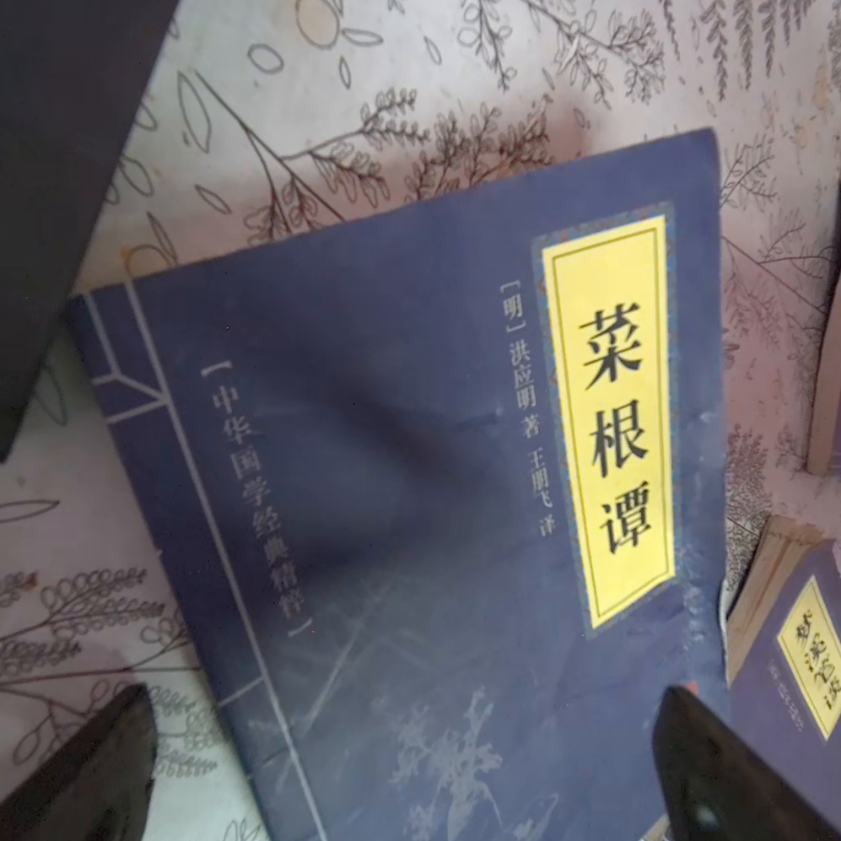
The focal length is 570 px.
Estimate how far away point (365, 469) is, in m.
0.107
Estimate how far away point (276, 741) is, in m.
0.104
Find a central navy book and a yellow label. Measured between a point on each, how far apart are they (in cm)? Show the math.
Central navy book: pixel (410, 401), depth ≈ 11.0 cm
Yellow label: pixel (601, 271), depth ≈ 12.3 cm
Gap across the image ≈ 4.9 cm
Depth gap = 12.3 - 11.0 = 1.3 cm
Straight-line distance = √(gap across the image² + depth gap²) = √(4.9² + 1.3²) = 5.1 cm
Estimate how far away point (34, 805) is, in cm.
6.8
